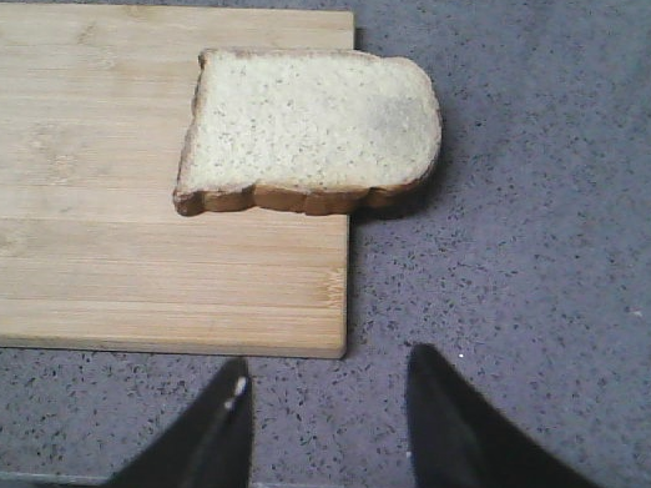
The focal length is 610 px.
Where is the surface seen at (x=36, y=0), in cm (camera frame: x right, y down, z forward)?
(-20.8, -17.6, 44.3)

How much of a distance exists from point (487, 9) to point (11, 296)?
0.35m

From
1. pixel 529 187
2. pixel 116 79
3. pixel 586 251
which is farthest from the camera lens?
pixel 116 79

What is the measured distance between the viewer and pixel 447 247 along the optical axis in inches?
12.98

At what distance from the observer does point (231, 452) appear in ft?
0.28

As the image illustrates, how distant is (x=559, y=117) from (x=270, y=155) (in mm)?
184

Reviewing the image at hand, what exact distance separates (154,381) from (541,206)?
225 millimetres

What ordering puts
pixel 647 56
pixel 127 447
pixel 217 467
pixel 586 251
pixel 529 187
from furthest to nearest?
pixel 647 56 > pixel 529 187 > pixel 586 251 > pixel 127 447 > pixel 217 467

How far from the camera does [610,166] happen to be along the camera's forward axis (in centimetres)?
35.8

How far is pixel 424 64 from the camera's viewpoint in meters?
0.41

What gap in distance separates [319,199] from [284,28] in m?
0.15

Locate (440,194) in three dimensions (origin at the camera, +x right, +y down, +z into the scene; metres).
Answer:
(0.066, -0.028, 0.349)

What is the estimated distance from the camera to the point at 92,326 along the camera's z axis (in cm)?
29.1

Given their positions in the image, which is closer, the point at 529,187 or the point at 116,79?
the point at 529,187

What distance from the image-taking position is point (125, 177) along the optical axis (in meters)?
0.34

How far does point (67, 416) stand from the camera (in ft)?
0.94

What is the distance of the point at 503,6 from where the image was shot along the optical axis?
17.14 inches

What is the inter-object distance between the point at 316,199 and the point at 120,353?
12.3cm

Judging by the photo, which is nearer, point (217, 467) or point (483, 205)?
point (217, 467)

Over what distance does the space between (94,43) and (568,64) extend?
0.31 metres

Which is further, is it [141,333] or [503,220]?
[503,220]

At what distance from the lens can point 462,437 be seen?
0.08m

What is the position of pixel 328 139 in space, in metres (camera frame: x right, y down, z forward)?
(0.002, -0.056, 0.329)
